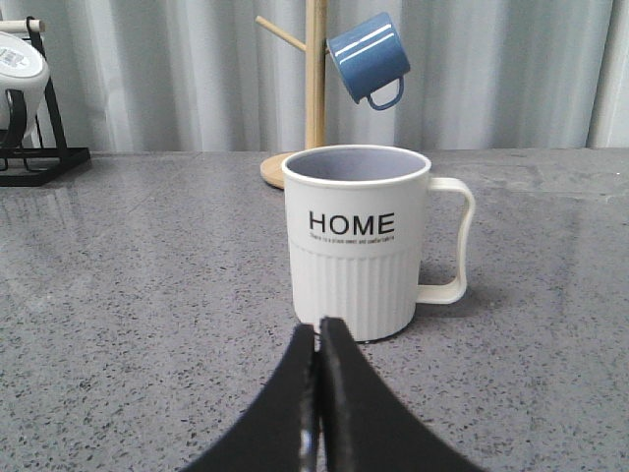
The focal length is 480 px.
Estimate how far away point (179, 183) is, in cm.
55.7
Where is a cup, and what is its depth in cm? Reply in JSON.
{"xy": [359, 247], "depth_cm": 24.0}
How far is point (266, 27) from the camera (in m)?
0.502
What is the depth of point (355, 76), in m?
0.470
